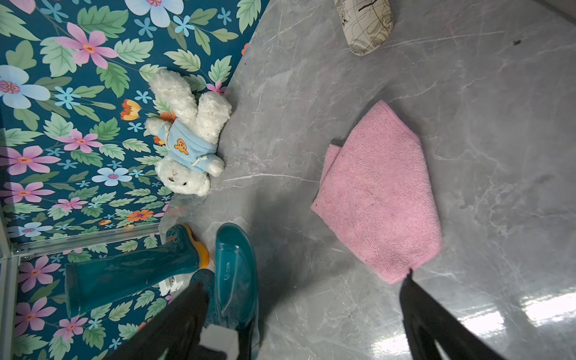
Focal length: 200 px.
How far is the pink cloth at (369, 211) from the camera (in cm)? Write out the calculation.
Actual size ≈ 14.3 cm
Opposite edges: (339, 239), (425, 162)
Size in pixels = √((425 − 339)² + (239 − 162)²) = 115 px
Distance = focal length × actual size ÷ size in pixels = 200 × 14.3 ÷ 115 = 24.9 cm
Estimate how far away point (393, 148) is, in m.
0.245
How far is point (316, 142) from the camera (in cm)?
34.2
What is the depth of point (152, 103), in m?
0.476
